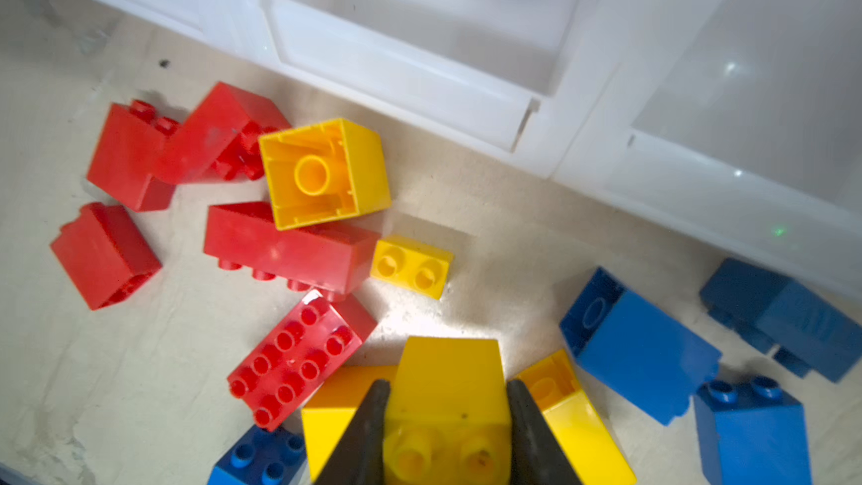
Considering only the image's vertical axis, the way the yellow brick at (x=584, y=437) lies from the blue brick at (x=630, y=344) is down.
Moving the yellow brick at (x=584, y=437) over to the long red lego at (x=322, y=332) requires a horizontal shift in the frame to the left.
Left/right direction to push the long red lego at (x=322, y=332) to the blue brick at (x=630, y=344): right.
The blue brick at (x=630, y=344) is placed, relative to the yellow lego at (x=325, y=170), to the right in this shot.
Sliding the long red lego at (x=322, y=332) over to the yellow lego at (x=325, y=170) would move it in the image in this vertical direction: up.
